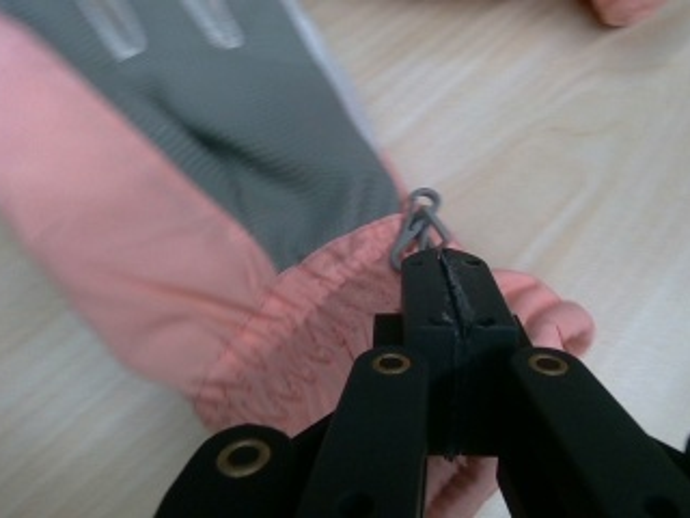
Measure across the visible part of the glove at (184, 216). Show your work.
Physical size ≈ 12.0 cm
Endpoints: (3, 216), (402, 216)
Size in the image = 402 - 3 = 399 px
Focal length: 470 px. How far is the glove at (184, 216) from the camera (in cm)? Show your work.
Distance = focal length × physical size / size in the image = 470 × 12.0 / 399 = 14.1 cm
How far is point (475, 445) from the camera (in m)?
0.082
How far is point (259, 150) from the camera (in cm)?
15.5
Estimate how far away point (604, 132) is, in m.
0.179
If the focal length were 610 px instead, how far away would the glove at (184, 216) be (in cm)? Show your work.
Distance = focal length × physical size / size in the image = 610 × 12.0 / 399 = 18.3 cm
